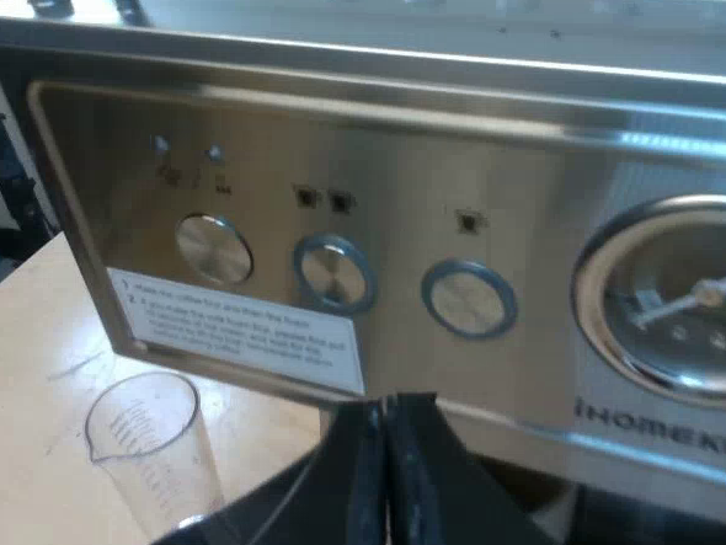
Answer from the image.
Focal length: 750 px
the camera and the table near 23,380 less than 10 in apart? no
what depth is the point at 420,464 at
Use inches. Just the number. 3.6
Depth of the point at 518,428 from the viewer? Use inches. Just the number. 6.7
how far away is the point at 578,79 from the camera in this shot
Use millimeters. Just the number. 122
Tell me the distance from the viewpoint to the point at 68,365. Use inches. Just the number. 21.5
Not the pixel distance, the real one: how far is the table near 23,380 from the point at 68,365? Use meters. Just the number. 0.030
